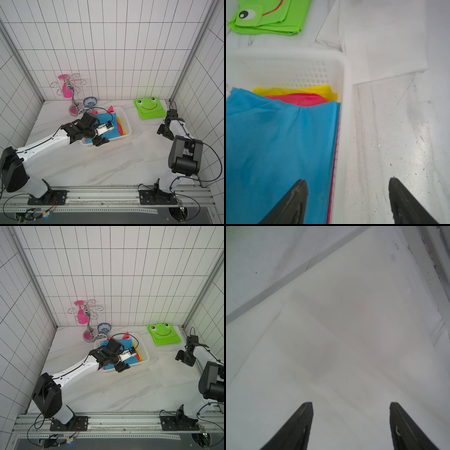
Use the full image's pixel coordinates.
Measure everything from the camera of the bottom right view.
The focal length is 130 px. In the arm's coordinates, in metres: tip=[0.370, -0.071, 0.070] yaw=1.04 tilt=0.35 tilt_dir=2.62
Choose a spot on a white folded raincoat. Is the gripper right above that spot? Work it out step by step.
White folded raincoat: at (350, 323)
Where the gripper would land: (352, 378)
Error right in the image ≈ -0.002 m
Error up in the image ≈ 0.060 m
Image right, in the arm's axes = (cos(yaw), sin(yaw)) = (cos(1.04), sin(1.04)) = (0.506, 0.862)
Image up, in the arm's axes = (-sin(yaw), cos(yaw)) = (-0.862, 0.506)
Move = error right × image right + error up × image up = -0.002 × (0.506, 0.862) + 0.060 × (-0.862, 0.506) = (-0.053, 0.029) m
New position = tip + move = (0.370, -0.071) + (-0.053, 0.029) = (0.317, -0.042) m
Distance to move = √((-0.053)² + 0.029²) = 0.060 m
Lined up (within 0.02 m)? 0.060 ≥ 0.02, so no
